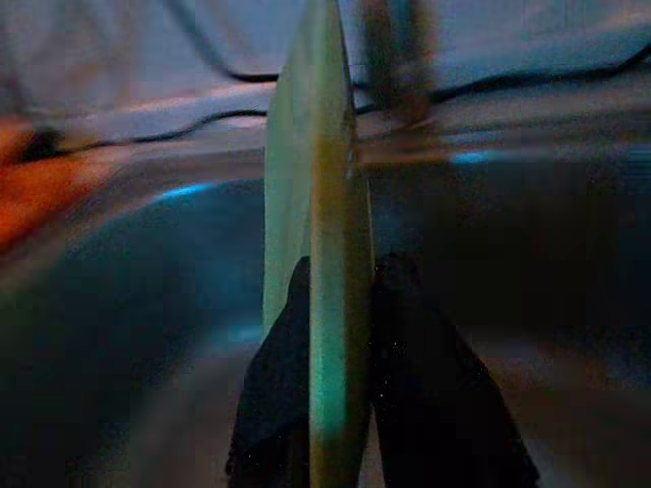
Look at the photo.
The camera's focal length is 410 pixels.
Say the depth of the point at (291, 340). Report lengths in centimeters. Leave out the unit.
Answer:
6.7
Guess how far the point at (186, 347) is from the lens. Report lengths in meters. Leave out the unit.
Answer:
0.361
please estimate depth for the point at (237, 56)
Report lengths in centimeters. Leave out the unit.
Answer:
36.4
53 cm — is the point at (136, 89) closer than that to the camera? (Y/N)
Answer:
Y
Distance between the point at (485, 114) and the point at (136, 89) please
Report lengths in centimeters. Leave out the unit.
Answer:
33.8
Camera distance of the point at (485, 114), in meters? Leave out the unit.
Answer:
0.290
